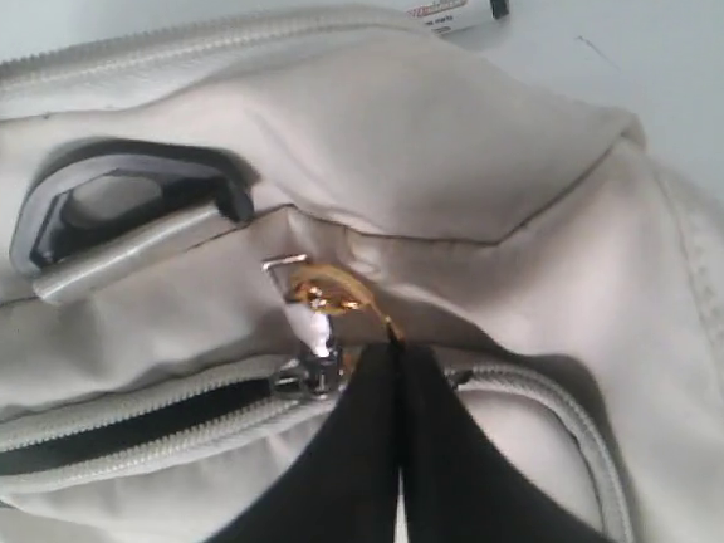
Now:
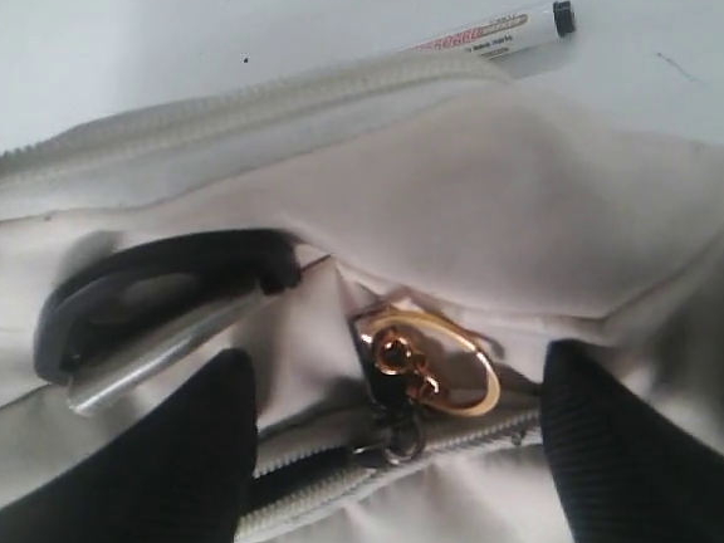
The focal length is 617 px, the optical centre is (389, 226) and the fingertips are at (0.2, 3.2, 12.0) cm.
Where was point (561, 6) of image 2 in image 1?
out of view
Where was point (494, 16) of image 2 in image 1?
out of view
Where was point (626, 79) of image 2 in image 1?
[552, 58]
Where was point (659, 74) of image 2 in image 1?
[580, 56]
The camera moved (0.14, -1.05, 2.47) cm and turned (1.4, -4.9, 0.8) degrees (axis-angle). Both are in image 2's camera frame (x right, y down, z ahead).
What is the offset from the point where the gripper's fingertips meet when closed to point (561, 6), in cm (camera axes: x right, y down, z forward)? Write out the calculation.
Same point in image 1: out of view, so can't triangulate
Depth ≈ 24.5 cm
Right of the camera = (x − centre x) × depth / focal length = (561 − 389) × 24.5 / 617 = 6.8 cm
Down from the camera = (y − centre y) × depth / focal length = (6 − 226) × 24.5 / 617 = -8.7 cm
From the fingertips = (right, down, depth) − fingertips = (6.8, -8.7, 24.5) − (0.2, 3.2, 12.0) = (6.6, -11.9, 12.5) cm
Would closing now pinch that exact spot? no
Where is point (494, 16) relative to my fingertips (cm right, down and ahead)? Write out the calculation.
Same point in image 1: out of view, so can't triangulate
Depth ≈ 26.3 cm
Right of the camera = (x − centre x) × depth / focal length = (494 − 389) × 26.3 / 617 = 4.5 cm
Down from the camera = (y − centre y) × depth / focal length = (16 − 226) × 26.3 / 617 = -9.0 cm
From the fingertips = (right, down, depth) − fingertips = (4.5, -9.0, 26.3) − (0.2, 3.2, 12.0) = (4.3, -12.2, 14.3) cm
Would closing now pinch that exact spot? no
